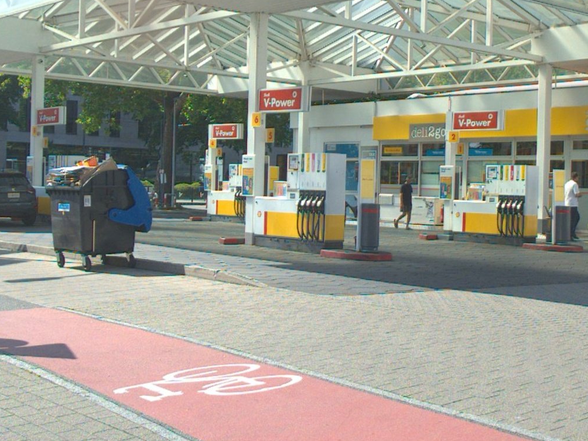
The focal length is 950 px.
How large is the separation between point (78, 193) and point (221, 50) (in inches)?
808

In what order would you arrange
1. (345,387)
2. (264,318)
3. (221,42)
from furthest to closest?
(221,42)
(264,318)
(345,387)

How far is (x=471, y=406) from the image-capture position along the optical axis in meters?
6.21

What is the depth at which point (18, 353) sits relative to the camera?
8025 millimetres

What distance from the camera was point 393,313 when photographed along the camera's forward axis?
10000 millimetres

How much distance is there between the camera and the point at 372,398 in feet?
21.6

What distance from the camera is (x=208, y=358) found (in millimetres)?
7770

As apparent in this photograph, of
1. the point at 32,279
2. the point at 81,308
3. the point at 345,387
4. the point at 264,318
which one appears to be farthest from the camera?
the point at 32,279

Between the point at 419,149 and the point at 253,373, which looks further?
the point at 419,149

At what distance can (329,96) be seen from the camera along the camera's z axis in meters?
40.5

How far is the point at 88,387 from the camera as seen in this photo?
6.75m

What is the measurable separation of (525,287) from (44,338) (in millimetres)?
7189

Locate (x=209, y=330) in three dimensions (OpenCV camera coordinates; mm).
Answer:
(-798, 1000, 9054)

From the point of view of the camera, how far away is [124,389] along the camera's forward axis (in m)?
6.75

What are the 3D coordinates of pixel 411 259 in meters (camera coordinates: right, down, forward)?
(2.29, 0.72, 18.47)

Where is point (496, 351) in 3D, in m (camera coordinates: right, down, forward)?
(1.70, 1.04, 7.95)

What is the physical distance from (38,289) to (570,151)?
2039 cm

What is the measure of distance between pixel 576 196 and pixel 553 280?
12.6 m

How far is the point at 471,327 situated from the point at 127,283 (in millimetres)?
5237

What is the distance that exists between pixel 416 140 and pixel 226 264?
1824cm

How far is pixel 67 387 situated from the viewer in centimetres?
678

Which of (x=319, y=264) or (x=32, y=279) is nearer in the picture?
(x=32, y=279)

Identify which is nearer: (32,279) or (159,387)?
(159,387)
